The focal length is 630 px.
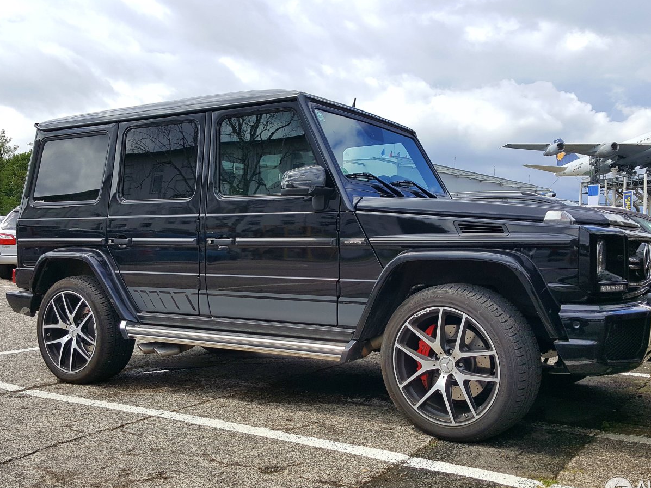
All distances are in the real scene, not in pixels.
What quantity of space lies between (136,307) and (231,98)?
5.70 feet

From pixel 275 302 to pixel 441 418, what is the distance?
1300 mm

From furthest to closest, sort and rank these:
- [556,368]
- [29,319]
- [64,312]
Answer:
[29,319], [64,312], [556,368]

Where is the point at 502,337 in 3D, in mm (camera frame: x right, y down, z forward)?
(903, 477, 3168)

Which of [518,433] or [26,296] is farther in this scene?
[26,296]

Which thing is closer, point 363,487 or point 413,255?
point 363,487

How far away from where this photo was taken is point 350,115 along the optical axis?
177 inches

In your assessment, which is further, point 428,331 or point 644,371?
point 644,371

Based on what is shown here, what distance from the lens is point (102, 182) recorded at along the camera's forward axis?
4.91 metres

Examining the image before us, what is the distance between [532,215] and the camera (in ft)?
10.8

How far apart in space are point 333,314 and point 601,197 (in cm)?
8064

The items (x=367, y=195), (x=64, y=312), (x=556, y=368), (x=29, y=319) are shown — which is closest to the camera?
(x=556, y=368)

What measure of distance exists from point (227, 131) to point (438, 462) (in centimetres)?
256

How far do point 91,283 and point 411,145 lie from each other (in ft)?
9.05

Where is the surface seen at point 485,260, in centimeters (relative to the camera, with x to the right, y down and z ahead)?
(85, 9, 328)

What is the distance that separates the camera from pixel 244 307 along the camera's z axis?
13.8 ft

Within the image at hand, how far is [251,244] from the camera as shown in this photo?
4121mm

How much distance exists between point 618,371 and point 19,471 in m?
3.03

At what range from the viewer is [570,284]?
3.13 metres

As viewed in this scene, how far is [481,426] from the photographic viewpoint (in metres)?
3.22

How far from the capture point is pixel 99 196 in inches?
193

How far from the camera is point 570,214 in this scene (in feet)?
10.6

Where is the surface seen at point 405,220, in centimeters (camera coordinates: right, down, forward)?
(46, -14, 360)
